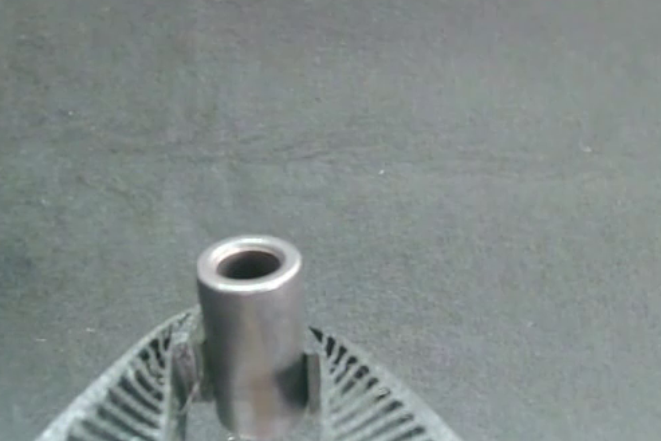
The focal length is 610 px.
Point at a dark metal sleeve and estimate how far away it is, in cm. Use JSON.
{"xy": [250, 319], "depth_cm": 11.1}
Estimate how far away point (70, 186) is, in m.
0.22
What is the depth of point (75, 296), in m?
0.21
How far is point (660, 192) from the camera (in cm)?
35.0
